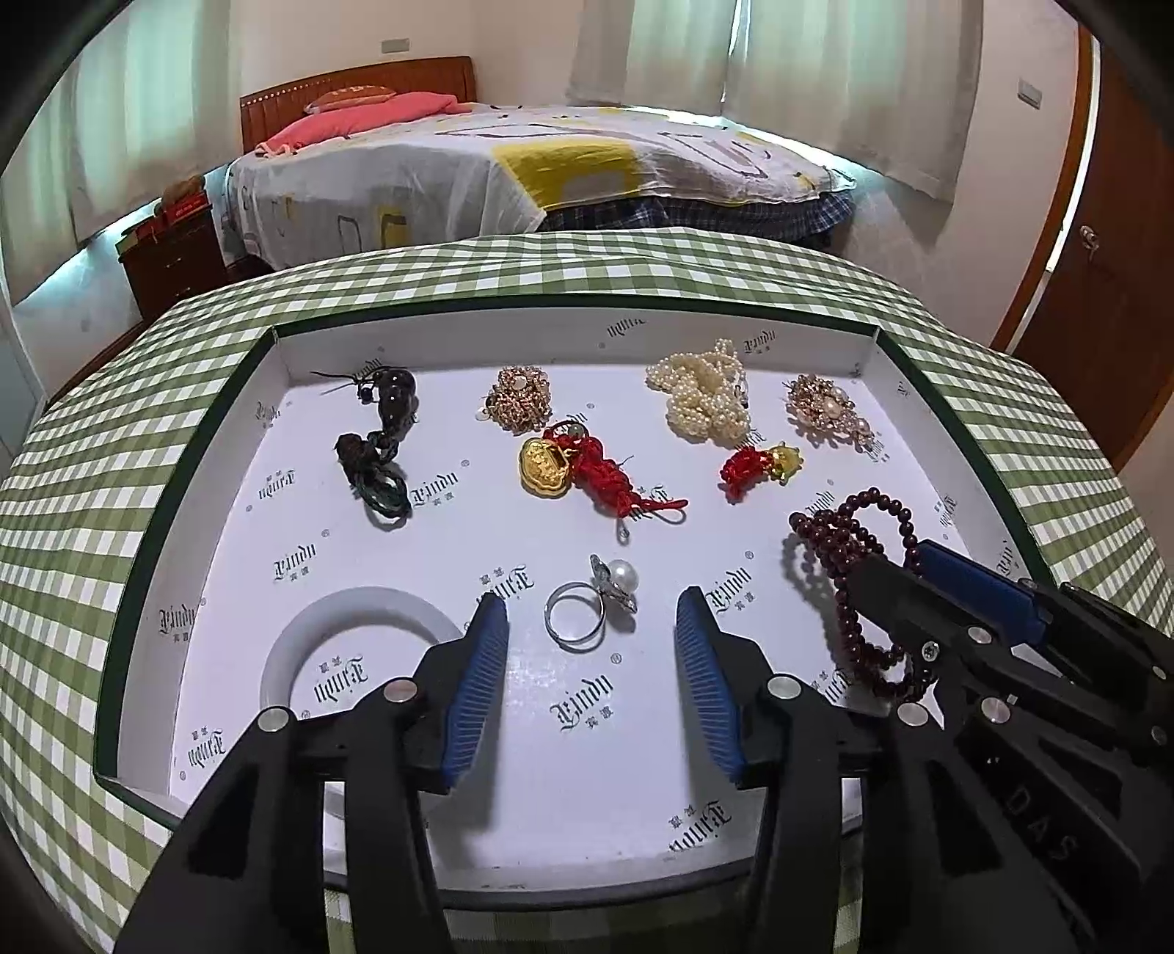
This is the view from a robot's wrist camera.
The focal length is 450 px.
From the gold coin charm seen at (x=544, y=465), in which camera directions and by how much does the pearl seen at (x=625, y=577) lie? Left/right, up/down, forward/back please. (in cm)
2.7cm to the right; 3.5cm down; 2.3cm back
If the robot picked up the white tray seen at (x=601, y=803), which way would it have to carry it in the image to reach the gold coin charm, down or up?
Up
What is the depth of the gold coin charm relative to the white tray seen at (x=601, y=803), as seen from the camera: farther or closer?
Farther
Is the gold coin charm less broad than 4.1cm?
Yes
